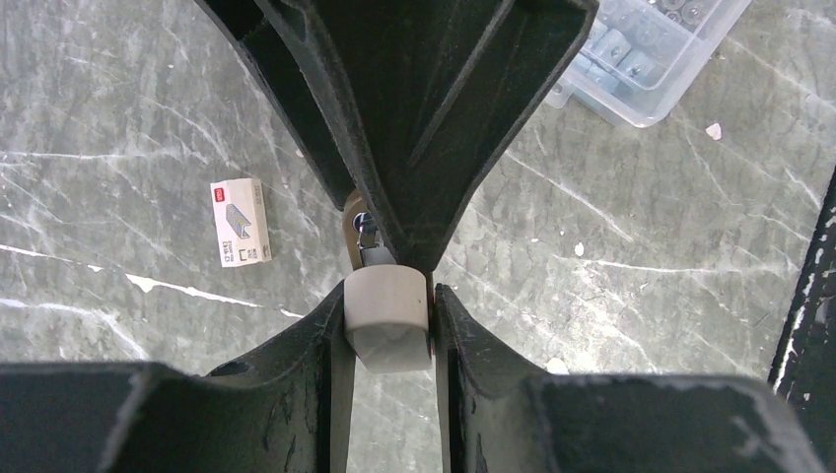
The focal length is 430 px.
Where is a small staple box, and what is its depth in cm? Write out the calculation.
Pixel: (236, 194)
Endpoints: (235, 179), (246, 264)
Span in pixels = √((246 − 235)² + (264 − 179)²) = 86 px
Real span ≈ 5.3 cm
Depth = focal length × real span ÷ span in pixels = 430 × 5.3 ÷ 86 = 26.5 cm
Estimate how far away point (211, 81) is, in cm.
28.0
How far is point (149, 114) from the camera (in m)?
0.285
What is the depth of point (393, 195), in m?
0.103
